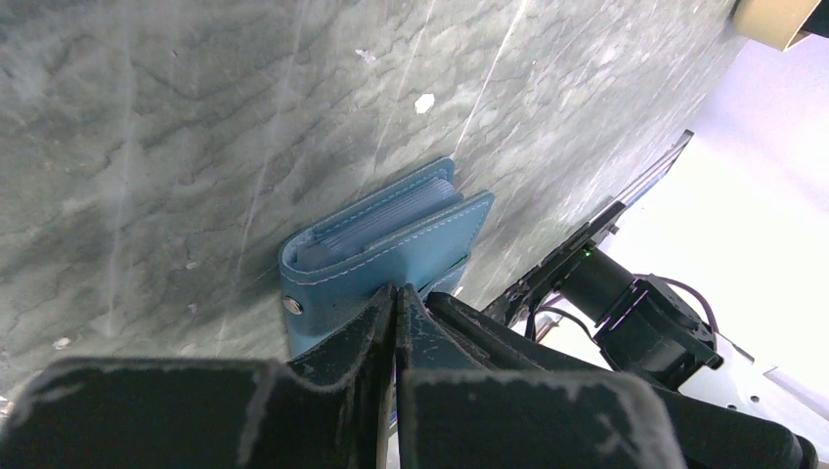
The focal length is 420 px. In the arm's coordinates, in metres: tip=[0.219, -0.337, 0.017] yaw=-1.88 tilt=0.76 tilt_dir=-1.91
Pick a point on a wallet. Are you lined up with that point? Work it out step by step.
Wallet: pixel (398, 238)
Spot straight below the gripper: (366, 258)
Error right in the image ≈ 0.001 m
Error up in the image ≈ 0.028 m
Image right, in the arm's axes = (cos(yaw), sin(yaw)) = (cos(-1.88), sin(-1.88)) = (-0.304, -0.953)
Image up, in the arm's axes = (-sin(yaw), cos(yaw)) = (0.953, -0.304)
Move = error right · image right + error up · image up = 0.001 · (-0.304, -0.953) + 0.028 · (0.953, -0.304) = (0.026, -0.009) m
New position = tip + move = (0.219, -0.337) + (0.026, -0.009) = (0.245, -0.346) m
Length of the move = √(0.026² + (-0.009)²) = 0.028 m
Lined up (within 0.02 m)? 0.028 ≥ 0.02, so no
